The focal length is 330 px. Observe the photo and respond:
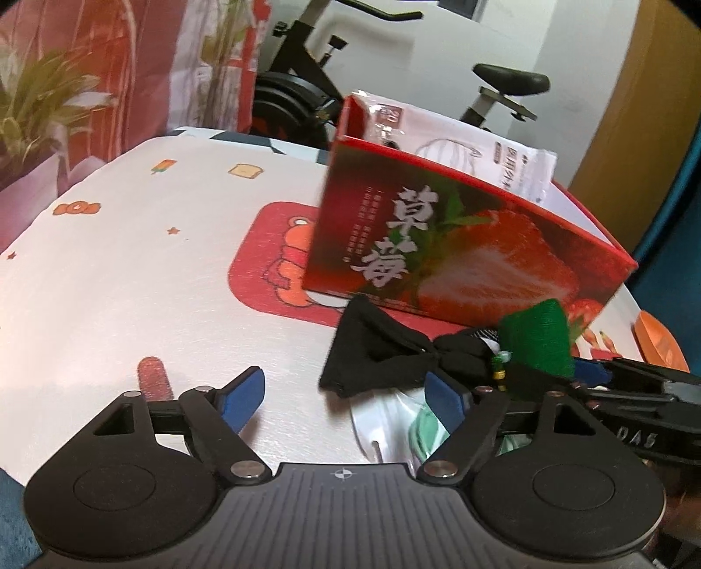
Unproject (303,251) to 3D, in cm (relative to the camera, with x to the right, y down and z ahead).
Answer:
(-3.8, -4.0, 30.0)

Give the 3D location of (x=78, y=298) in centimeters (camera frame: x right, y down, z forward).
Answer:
(-20.2, 0.3, 18.7)

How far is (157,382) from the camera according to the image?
17.0 centimetres

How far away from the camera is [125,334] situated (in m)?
0.18

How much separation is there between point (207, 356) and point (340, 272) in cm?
11.5

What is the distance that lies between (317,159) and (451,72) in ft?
2.82

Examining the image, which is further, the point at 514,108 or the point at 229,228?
the point at 514,108

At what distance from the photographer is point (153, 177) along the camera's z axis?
0.33 metres

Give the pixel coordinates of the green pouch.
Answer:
(539,342)

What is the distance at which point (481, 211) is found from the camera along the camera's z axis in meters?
0.20

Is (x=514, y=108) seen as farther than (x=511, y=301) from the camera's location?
Yes

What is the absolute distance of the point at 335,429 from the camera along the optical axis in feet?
0.60

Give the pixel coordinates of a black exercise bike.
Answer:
[307,88]

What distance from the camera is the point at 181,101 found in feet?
1.49

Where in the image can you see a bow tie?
(377, 350)

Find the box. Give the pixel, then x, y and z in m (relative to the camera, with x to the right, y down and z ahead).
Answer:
(460, 245), at (0.083, -0.035, 0.225)

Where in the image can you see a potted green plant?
(40, 101)

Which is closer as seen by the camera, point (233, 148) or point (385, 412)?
point (385, 412)

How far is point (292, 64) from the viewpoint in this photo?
2.497 feet

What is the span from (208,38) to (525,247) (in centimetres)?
61.7

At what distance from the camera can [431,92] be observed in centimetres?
100.3

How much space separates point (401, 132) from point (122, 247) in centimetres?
31.2
